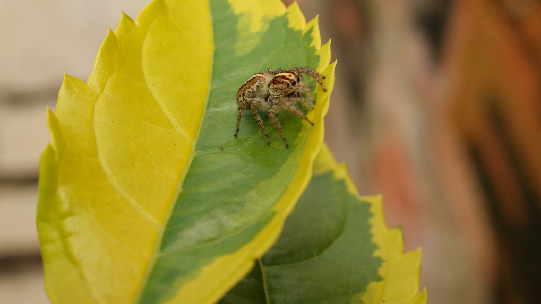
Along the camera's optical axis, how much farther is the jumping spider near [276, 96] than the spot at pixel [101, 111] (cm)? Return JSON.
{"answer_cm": 3.0}
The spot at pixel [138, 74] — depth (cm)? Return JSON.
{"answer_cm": 6.6}
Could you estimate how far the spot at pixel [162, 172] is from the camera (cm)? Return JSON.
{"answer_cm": 6.2}
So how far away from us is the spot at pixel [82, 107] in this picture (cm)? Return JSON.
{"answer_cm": 6.1}
